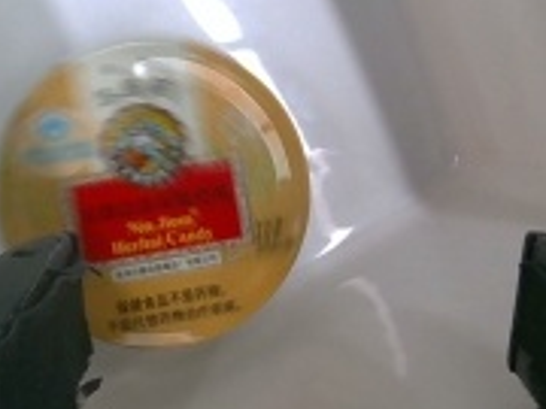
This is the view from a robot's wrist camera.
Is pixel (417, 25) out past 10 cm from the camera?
yes
